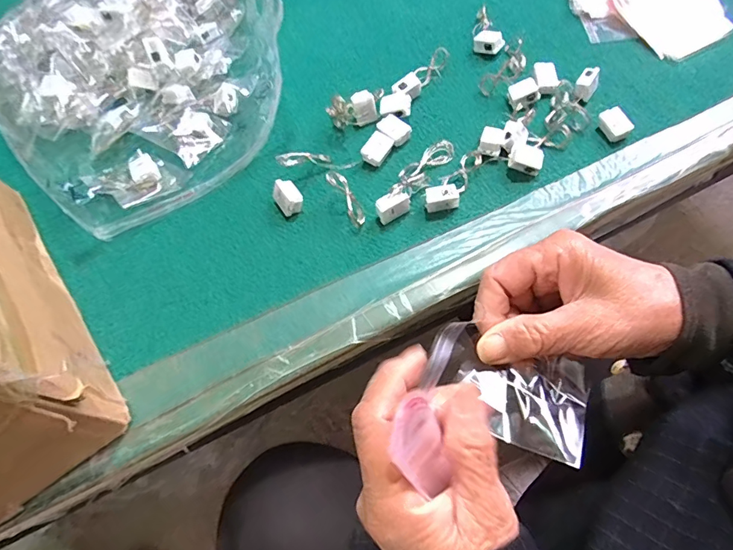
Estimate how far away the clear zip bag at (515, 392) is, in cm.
23.2
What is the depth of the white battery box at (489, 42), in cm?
46.6
